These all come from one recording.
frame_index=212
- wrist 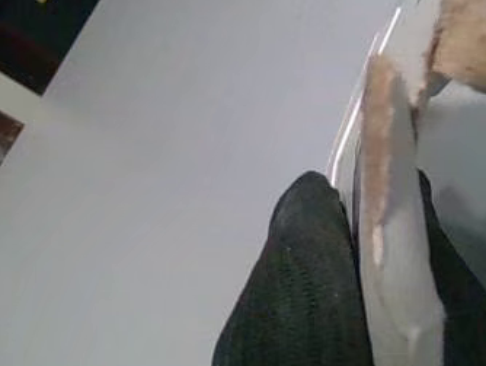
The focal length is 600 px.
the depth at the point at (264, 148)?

24.7cm

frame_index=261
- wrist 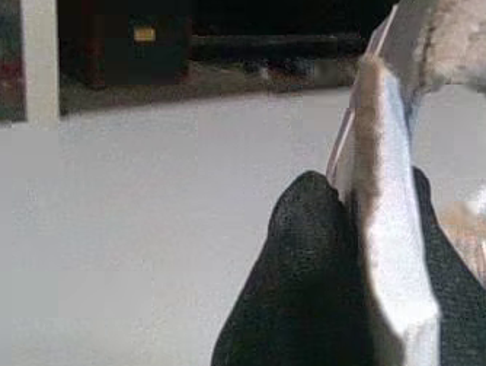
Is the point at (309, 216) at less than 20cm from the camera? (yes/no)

Yes

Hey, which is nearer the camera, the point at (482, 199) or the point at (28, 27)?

The point at (482, 199)

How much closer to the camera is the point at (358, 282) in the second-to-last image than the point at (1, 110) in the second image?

106.0cm

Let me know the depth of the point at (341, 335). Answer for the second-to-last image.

6.0cm

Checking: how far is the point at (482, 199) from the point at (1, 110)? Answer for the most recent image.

90.6cm

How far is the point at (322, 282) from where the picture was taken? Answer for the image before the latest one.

6.4cm

